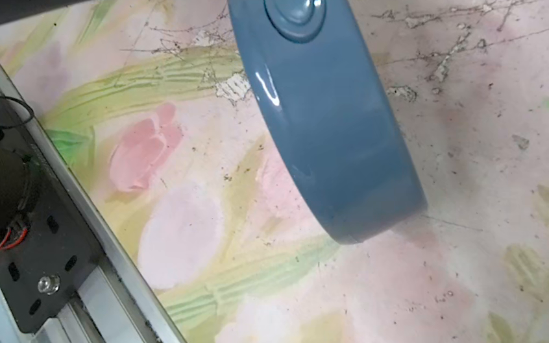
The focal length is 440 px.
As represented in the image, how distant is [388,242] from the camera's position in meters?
0.231

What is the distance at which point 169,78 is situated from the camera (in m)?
0.334

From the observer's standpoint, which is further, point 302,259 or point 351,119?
point 302,259

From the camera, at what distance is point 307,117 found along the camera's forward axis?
13.8 centimetres

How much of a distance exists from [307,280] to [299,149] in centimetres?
12.2

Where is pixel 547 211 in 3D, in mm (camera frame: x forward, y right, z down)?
(200, 134, 18)

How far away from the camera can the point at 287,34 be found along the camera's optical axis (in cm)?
13.8

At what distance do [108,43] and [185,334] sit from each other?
0.758ft

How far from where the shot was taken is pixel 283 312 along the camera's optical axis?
0.247m

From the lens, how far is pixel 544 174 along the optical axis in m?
0.204

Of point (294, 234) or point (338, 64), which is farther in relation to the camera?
point (294, 234)

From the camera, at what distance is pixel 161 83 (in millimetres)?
336

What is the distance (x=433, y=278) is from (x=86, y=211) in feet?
0.804

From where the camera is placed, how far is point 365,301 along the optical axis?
0.229 m

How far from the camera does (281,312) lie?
0.248 metres

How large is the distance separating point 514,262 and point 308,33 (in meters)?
0.149

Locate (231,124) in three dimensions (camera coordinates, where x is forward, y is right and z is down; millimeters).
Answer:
(298, -27, -30)

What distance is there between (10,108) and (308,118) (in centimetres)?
34.9

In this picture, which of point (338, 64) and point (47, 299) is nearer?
point (338, 64)

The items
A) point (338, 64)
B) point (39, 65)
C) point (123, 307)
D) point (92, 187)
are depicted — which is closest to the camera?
point (338, 64)

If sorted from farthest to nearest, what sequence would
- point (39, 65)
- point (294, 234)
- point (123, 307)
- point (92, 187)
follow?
point (39, 65)
point (92, 187)
point (123, 307)
point (294, 234)

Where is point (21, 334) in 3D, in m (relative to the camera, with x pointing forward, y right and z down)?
(0.323, -0.168, 0.102)

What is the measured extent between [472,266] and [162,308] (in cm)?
18.6
